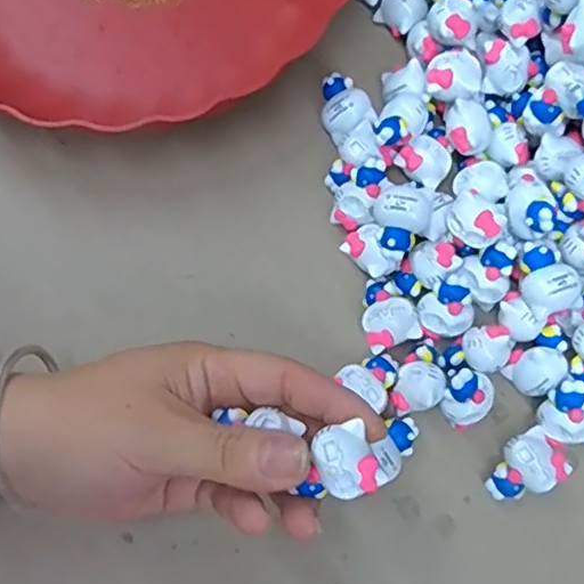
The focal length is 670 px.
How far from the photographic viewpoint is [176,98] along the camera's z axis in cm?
34.8

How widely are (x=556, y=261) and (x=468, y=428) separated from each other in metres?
0.09

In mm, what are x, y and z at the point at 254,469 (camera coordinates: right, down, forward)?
(-12, 59, 222)

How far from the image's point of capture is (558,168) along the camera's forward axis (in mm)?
297

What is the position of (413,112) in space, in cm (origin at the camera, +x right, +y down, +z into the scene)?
(5.7, -8.4, 31.1)

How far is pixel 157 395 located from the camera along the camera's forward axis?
23.5 centimetres

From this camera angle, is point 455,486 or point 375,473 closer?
point 375,473

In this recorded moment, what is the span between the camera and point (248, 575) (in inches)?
11.60

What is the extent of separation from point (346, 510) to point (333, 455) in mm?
80

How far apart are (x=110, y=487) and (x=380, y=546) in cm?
13.1

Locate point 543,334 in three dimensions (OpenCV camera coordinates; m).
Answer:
(0.114, 0.019, 0.300)

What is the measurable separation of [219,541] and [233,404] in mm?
81

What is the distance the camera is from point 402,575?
0.30 metres

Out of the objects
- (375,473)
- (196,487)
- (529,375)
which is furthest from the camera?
(529,375)

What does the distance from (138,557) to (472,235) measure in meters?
0.20

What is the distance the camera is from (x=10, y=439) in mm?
237

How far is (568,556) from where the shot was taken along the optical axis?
29.6 centimetres

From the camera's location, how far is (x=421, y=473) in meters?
0.31

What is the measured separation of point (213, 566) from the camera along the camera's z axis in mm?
295

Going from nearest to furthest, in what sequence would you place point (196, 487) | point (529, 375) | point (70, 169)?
point (196, 487), point (529, 375), point (70, 169)

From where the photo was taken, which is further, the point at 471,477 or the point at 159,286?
the point at 159,286

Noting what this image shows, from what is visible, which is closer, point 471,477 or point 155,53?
point 471,477

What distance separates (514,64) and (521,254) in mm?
91
